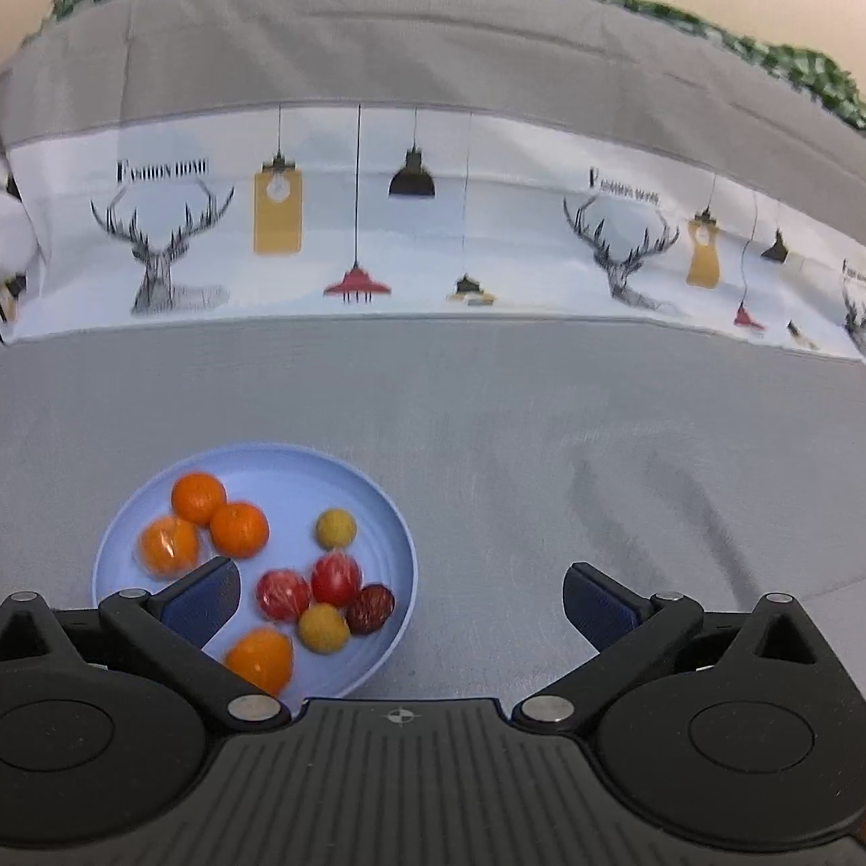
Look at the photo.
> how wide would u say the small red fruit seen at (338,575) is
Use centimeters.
Something like 2.9 centimeters.
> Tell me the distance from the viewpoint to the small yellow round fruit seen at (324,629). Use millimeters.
Roughly 251 millimeters from the viewpoint.
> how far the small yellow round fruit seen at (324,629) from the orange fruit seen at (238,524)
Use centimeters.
Roughly 8.6 centimeters.
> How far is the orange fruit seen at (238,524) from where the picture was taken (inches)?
Looks like 11.4 inches.
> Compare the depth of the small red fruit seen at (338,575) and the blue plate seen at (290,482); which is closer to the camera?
The small red fruit is in front.
